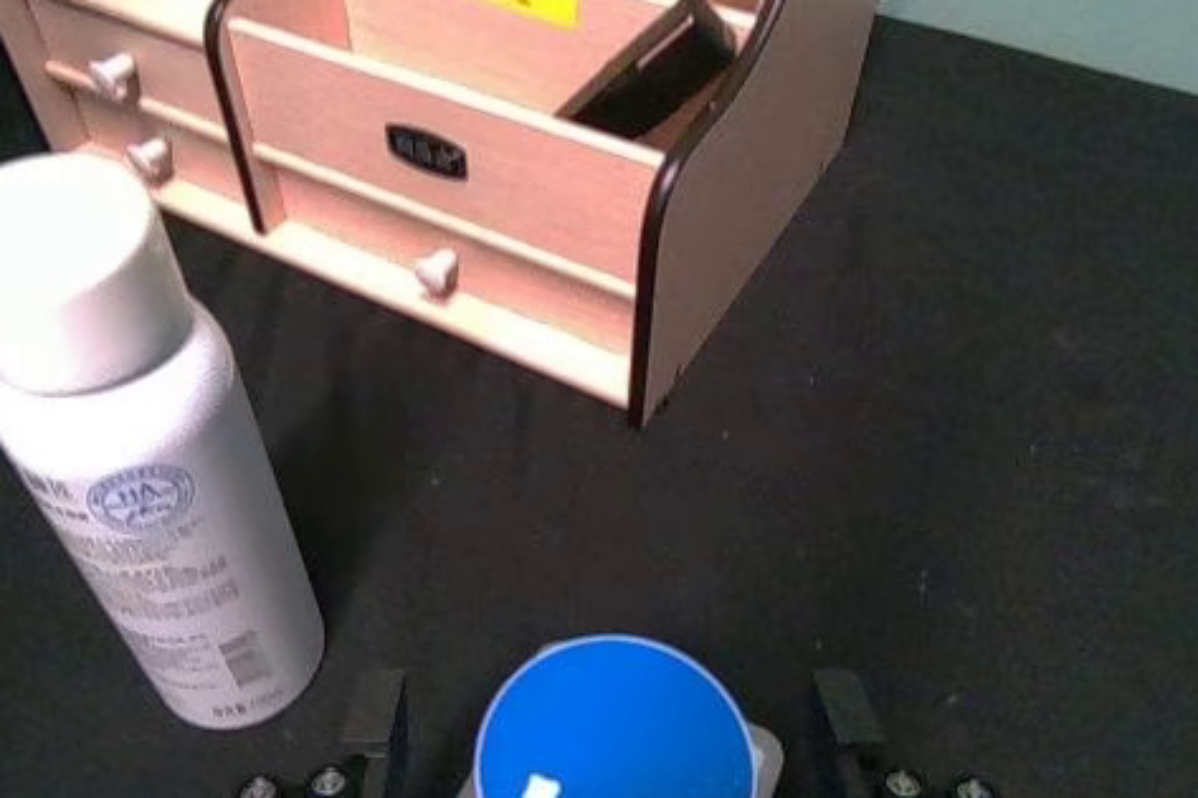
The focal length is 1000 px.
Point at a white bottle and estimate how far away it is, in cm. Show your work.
Position in the image: (120, 411)
Edges: (31, 493), (241, 387)
Apparent size = sqrt((241 - 31)**2 + (493 - 387)**2) = 235 px
Physical size ~ 4.1 cm
Depth = focal length * physical size / apparent size = 1000 * 4.1 / 235 = 17.4 cm
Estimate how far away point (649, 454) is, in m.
0.313
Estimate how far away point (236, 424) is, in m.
0.195
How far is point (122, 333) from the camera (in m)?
0.165
